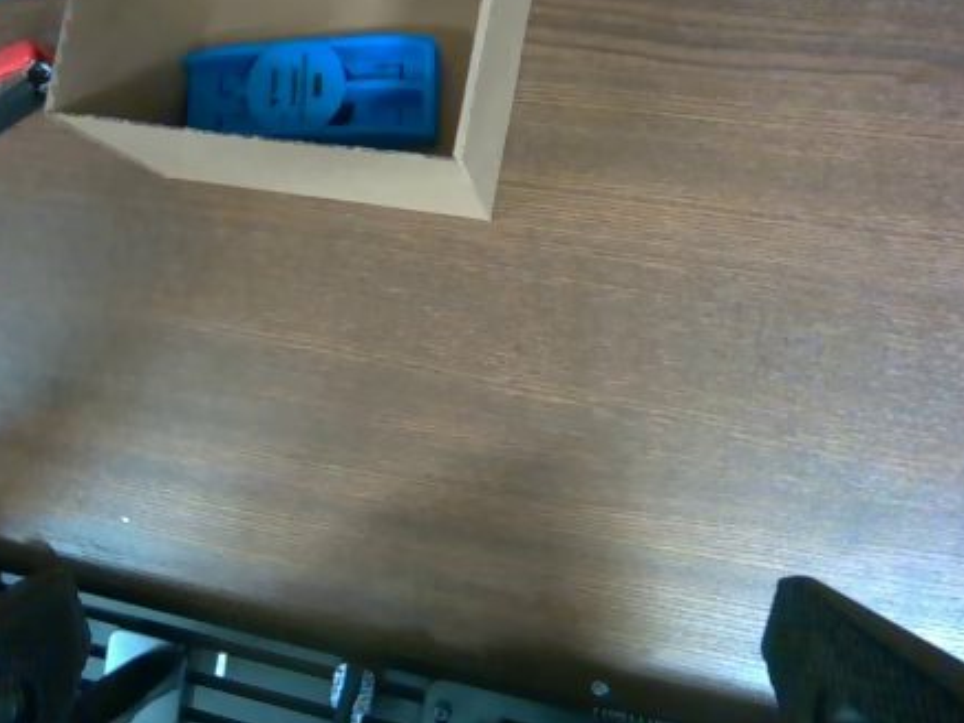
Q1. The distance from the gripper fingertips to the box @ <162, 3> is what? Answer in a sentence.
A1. Right now, the box @ <162, 3> is 14.9 in from the gripper tips.

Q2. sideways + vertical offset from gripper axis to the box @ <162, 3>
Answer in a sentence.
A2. In the end effector's frame, pointing the fingers straight at the box @ <162, 3> calls for a shift of 5.6 in to the left and 3.1 in up.

